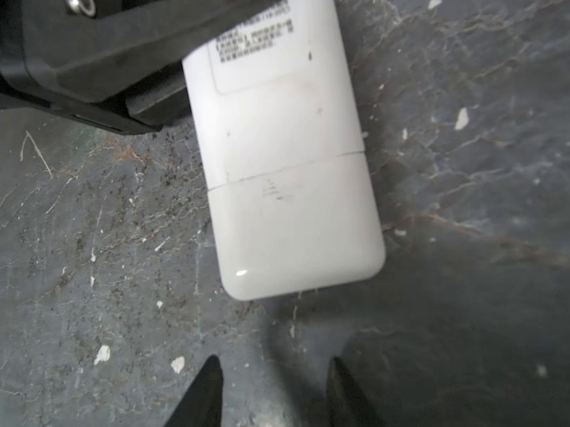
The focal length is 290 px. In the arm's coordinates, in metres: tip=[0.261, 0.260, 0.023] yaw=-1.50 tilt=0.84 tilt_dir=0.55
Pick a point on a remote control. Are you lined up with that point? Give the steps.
Remote control: at (282, 161)
Going straight down, the gripper lands at: (289, 360)
Gap right in the image ~ 0.012 m, ignoring height (the point only appears left of the landing spot because of the viewpoint)
Gap up in the image ~ 0.060 m
Image right, in the arm's axes = (cos(yaw), sin(yaw)) = (cos(-1.50), sin(-1.50)) = (0.071, -0.997)
Image up, in the arm's axes = (-sin(yaw), cos(yaw)) = (0.997, 0.071)
Move = gap right * image right + gap up * image up = 0.012 * (0.071, -0.997) + 0.060 * (0.997, 0.071) = (0.061, -0.008) m
Goal = tip + move = (0.261, 0.260) + (0.061, -0.008) = (0.322, 0.252) m
Distance to move = sqrt(0.061**2 + (-0.008)**2) = 0.062 m
Lined up (within 0.02 m)? 0.062 >= 0.02, so no
